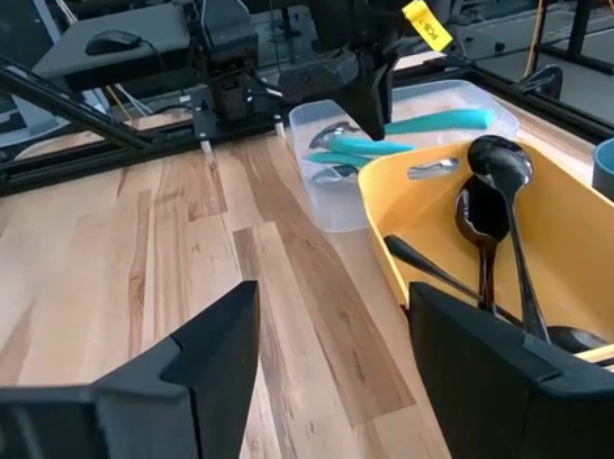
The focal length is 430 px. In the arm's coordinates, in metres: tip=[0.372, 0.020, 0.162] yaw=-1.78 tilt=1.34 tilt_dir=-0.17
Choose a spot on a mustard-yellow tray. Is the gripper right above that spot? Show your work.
Mustard-yellow tray: at (605, 264)
Spot straight below the gripper: below the picture
Gap right in the picture ~ 0.166 m
Gap up in the picture ~ 0.127 m
Picture right, in the arm's axes = (cos(yaw), sin(yaw)) = (cos(-1.78), sin(-1.78)) = (-0.208, -0.978)
Picture up, in the arm's axes = (-sin(yaw), cos(yaw)) = (0.978, -0.208)
Move = gap right * picture right + gap up * picture up = 0.166 * (-0.208, -0.978) + 0.127 * (0.978, -0.208) = (0.090, -0.189) m
New position = tip + move = (0.372, 0.020) + (0.090, -0.189) = (0.462, -0.169) m
Length of the move = sqrt(0.090**2 + (-0.189)**2) = 0.209 m
Lined up (within 0.02 m)? 0.209 >= 0.02, so no
